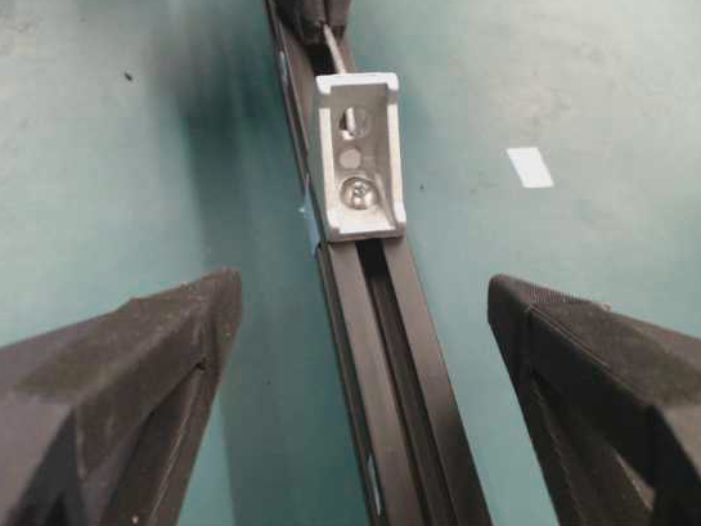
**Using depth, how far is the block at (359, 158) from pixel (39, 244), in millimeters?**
95 mm

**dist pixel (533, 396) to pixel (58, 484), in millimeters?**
Roughly 84 mm.

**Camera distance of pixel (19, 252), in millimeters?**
About 224 mm from the camera.

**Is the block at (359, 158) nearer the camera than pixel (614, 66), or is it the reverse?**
Going with the block at (359, 158).

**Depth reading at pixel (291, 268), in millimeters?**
The depth is 230 mm.

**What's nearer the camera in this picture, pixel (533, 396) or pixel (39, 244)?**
Pixel (533, 396) is nearer the lens.

